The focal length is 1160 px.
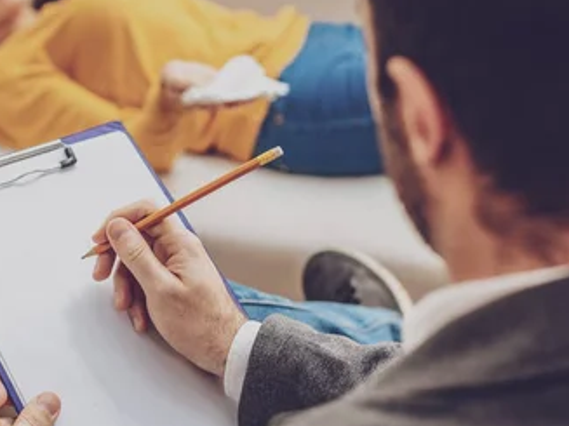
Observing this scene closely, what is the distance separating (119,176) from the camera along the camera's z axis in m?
1.08

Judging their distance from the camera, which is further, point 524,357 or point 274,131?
point 274,131

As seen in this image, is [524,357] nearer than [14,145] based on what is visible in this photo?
Yes

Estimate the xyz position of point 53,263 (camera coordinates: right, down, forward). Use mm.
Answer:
(-204, 45, 1015)

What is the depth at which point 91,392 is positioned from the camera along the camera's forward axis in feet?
3.10

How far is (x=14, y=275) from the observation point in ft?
3.23

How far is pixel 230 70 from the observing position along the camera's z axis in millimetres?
1553

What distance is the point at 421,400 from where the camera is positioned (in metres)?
0.58

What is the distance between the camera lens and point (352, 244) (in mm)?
1538

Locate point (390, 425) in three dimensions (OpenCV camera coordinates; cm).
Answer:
(5, 10, 57)

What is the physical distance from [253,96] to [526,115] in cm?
92

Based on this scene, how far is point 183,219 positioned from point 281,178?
657mm

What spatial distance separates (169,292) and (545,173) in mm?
445

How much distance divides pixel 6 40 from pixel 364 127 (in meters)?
0.59

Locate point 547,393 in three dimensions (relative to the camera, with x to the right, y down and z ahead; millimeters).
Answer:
(125, 86, 566)

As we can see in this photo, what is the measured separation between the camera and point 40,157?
1.07 m

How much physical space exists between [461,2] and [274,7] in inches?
59.8

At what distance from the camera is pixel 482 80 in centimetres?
58

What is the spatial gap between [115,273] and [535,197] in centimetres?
48

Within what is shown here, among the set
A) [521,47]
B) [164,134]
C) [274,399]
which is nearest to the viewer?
[521,47]

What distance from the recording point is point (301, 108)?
171cm

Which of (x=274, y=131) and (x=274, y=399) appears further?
(x=274, y=131)

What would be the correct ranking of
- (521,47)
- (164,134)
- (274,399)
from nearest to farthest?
(521,47)
(274,399)
(164,134)
